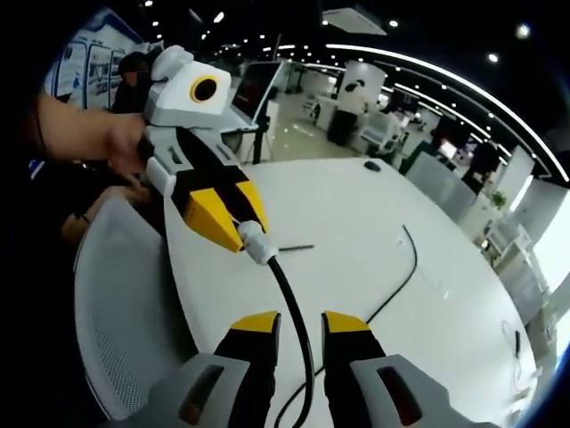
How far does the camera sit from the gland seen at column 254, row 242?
around 12 centimetres
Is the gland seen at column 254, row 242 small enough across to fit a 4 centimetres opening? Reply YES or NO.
YES
